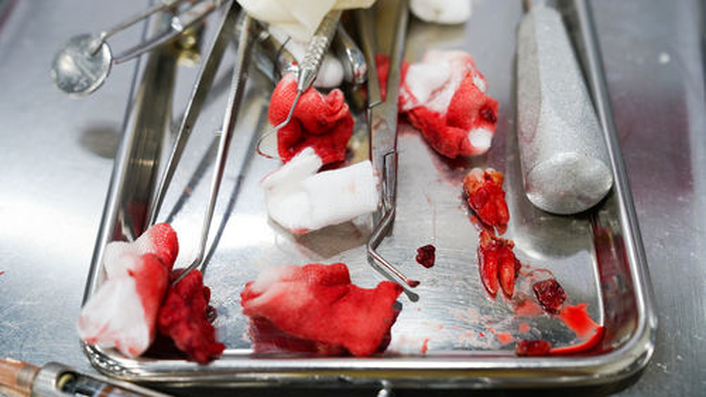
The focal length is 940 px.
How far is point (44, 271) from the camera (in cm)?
34.2
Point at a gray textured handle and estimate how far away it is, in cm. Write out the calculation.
Position in the image: (318, 50)
Endpoints: (300, 89), (335, 10)
Span in the image = √((335 - 300)² + (89 - 10)²) = 86 px
Real span ≈ 3.2 cm
Depth = focal length × real span / span in the image = 940 × 3.2 / 86 = 35.0 cm
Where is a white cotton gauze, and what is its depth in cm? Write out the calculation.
Position in the image: (318, 194)
Endpoints: (266, 197), (376, 190)
Span in the image = √((376 - 266)² + (197 - 190)²) = 110 px
Real span ≈ 3.9 cm
Depth = focal length × real span / span in the image = 940 × 3.9 / 110 = 33.3 cm
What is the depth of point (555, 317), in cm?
31.9
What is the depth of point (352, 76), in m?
0.367
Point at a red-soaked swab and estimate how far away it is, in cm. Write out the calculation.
Position in the image: (324, 305)
Endpoints: (243, 290), (393, 321)
Span in the image = √((393 - 243)² + (321 - 290)²) = 153 px
Real span ≈ 5.0 cm
Depth = focal length × real span / span in the image = 940 × 5.0 / 153 = 30.7 cm
